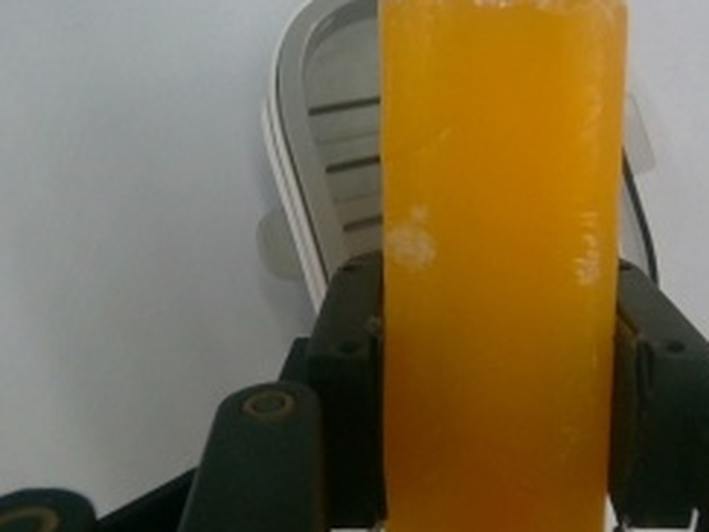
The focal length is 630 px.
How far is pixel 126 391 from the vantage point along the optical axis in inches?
8.34

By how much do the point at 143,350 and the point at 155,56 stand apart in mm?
96

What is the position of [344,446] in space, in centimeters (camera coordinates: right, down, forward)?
(-0.1, 2.2, 7.9)

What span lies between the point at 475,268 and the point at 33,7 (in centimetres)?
20.3

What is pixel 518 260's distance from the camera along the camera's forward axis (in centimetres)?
7.5

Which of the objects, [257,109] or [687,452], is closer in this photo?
[687,452]

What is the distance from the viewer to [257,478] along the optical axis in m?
0.06

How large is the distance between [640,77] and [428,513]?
7.35 inches

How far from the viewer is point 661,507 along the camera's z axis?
75 millimetres

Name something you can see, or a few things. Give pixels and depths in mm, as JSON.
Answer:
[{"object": "orange sponge-like block", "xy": [495, 283], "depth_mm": 76}, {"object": "container", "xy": [315, 138], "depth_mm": 165}]

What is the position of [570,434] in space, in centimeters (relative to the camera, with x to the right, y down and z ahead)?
(2.8, 2.2, 7.8)

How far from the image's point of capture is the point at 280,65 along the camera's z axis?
160 mm

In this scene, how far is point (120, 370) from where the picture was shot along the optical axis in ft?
0.70

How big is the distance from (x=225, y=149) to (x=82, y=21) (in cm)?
6.2

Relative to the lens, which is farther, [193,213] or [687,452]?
[193,213]

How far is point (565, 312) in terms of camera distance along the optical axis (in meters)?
0.07

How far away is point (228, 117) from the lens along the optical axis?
0.21 metres
